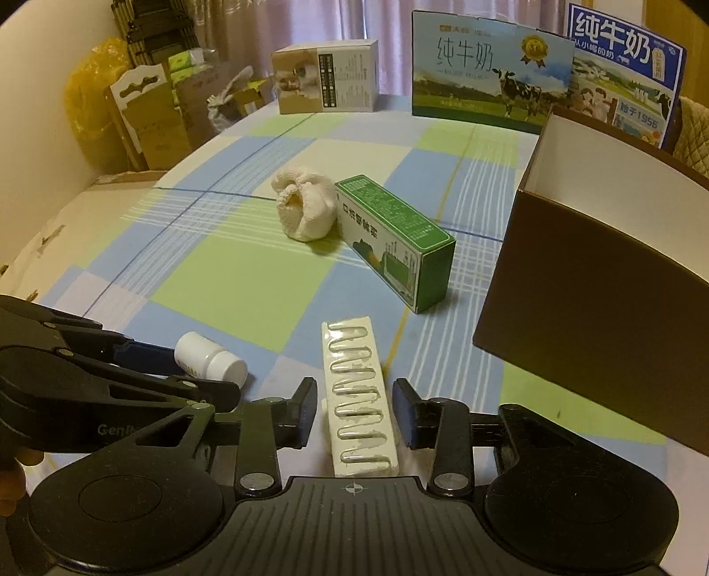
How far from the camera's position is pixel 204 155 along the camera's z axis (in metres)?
0.458

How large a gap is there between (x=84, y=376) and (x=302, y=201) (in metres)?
0.218

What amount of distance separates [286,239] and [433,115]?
1.276 ft

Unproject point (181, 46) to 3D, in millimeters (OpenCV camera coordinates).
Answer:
(-964, -1458, 1241)

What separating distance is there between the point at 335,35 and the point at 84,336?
1609 mm

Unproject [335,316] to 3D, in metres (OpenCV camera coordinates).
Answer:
(-0.013, 0.007, 0.237)

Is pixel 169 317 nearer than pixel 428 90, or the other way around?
pixel 169 317

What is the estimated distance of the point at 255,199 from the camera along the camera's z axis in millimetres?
352

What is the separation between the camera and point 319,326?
0.231m

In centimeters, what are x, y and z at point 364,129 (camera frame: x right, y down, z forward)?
(1.8, -27.9, 47.1)

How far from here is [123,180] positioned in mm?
1101

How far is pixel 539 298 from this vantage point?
0.154 meters

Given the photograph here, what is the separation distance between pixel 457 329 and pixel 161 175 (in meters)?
1.255

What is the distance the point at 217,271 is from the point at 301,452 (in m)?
0.179

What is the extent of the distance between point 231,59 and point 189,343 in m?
1.847

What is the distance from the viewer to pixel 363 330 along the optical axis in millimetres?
152

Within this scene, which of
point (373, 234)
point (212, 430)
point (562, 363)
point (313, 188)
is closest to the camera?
point (212, 430)

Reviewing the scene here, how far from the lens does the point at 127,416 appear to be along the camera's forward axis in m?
0.085

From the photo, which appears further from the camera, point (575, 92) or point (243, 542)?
point (575, 92)

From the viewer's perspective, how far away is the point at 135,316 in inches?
9.71

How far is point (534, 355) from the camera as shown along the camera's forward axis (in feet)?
0.602

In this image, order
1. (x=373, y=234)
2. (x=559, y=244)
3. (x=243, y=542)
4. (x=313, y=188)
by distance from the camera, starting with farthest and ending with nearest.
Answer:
1. (x=313, y=188)
2. (x=373, y=234)
3. (x=559, y=244)
4. (x=243, y=542)
